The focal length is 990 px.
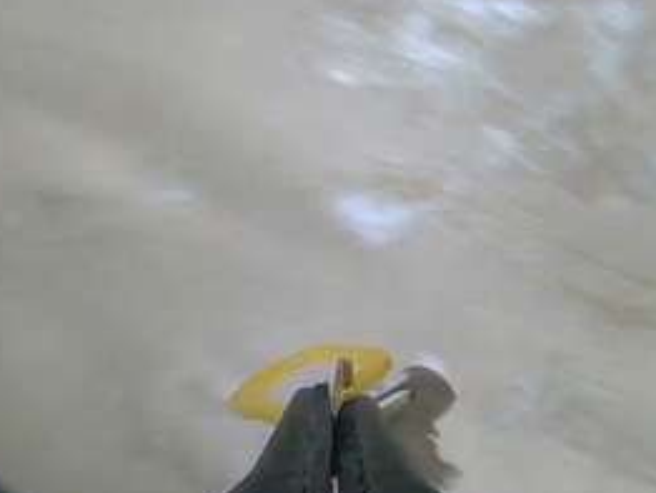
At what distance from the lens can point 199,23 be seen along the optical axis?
1.029 feet

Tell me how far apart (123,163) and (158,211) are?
2.0cm

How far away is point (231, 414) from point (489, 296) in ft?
0.294

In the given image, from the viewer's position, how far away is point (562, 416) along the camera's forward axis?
10.58 inches

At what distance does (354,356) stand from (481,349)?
0.038m

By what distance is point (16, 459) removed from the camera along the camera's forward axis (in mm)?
336

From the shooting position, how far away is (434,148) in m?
0.285

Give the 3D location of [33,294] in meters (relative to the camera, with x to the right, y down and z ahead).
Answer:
(-0.100, 0.016, 0.335)

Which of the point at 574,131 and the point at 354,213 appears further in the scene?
the point at 354,213

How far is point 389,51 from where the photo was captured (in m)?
0.290

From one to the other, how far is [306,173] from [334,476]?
0.199 meters

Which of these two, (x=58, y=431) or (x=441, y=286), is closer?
(x=441, y=286)

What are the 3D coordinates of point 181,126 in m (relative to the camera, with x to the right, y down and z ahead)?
(-0.046, -0.038, 0.315)

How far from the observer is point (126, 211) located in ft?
1.057

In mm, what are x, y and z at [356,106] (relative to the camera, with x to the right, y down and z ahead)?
(9, -41, 294)

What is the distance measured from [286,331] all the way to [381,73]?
0.082 metres

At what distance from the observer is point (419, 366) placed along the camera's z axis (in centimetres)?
28.4

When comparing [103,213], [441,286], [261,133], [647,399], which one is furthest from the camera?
[103,213]

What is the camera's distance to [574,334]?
26.8cm

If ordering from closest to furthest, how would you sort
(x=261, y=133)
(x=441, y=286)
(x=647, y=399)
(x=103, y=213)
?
(x=647, y=399), (x=441, y=286), (x=261, y=133), (x=103, y=213)

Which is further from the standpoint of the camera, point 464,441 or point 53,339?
point 53,339

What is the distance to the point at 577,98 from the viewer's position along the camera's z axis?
0.270 metres

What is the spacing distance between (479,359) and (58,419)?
14.6cm
